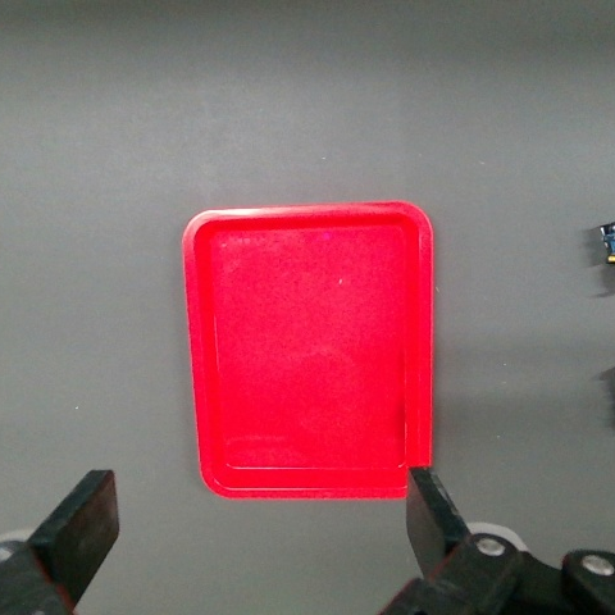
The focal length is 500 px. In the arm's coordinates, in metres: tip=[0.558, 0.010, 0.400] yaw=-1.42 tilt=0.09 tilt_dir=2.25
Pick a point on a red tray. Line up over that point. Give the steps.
Red tray: at (309, 295)
Where the gripper would land: (315, 319)
Offset right in the picture ~ -0.006 m
Offset up in the picture ~ 0.027 m
Picture right, in the arm's axes = (cos(yaw), sin(yaw)) = (cos(-1.42), sin(-1.42)) = (0.150, -0.989)
Picture up, in the arm's axes = (-sin(yaw), cos(yaw)) = (0.989, 0.150)
Move = offset right * picture right + offset up * picture up = -0.006 * (0.150, -0.989) + 0.027 * (0.989, 0.150) = (0.026, 0.010) m
Target = tip + move = (0.558, 0.010) + (0.026, 0.010) = (0.584, 0.020) m
Distance to move = sqrt(0.026**2 + 0.010**2) = 0.028 m
Already lined up (within 0.02 m)? 0.028 >= 0.02, so no
